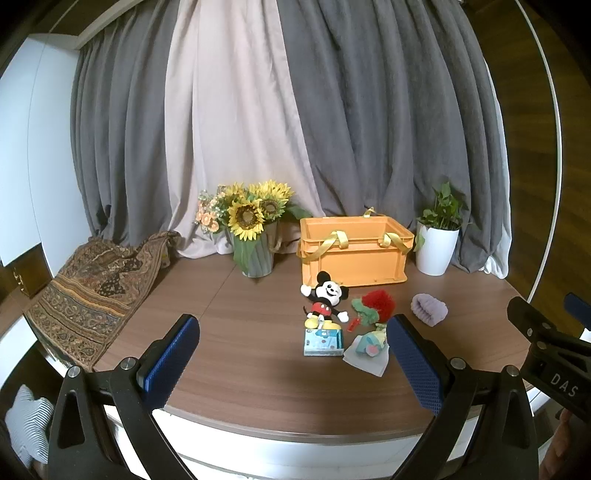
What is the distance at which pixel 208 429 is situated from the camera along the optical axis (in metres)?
0.26

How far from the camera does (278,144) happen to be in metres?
0.62

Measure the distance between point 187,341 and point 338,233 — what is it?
457 mm

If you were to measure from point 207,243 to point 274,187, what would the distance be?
0.38m

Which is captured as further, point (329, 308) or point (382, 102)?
point (382, 102)

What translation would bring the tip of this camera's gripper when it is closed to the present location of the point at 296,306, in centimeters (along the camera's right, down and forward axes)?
(1.0, 9.5, 39.8)

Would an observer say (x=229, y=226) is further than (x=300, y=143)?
No

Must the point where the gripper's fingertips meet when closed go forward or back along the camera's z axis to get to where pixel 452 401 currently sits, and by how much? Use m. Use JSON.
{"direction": "back", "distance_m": 0.086}

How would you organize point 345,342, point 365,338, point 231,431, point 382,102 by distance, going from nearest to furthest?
point 231,431 < point 365,338 < point 345,342 < point 382,102

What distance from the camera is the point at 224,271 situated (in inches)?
27.56

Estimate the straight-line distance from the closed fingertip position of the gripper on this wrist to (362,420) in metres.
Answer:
0.27

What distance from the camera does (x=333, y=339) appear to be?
384 millimetres

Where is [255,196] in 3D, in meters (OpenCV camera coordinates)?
(-0.091, -0.133, 0.539)

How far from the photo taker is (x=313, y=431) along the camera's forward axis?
24.8cm

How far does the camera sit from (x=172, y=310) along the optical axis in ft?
1.70

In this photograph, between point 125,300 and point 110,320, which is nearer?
point 110,320

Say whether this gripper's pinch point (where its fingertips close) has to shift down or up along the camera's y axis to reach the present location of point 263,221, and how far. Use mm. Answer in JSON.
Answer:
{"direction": "up", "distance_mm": 103}

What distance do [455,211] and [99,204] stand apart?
1377 mm

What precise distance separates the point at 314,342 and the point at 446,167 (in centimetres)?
62.4

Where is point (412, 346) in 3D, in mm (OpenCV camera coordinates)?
(50, 39, 79)

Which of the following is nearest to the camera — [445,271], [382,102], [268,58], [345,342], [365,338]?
[365,338]

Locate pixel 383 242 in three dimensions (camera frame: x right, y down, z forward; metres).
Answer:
(0.215, -0.022, 0.510)

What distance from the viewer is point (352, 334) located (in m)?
0.43

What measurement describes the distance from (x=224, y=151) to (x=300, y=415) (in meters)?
0.69

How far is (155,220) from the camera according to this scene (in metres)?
0.80

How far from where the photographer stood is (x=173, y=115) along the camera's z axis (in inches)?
22.85

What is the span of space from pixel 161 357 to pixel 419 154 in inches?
31.61
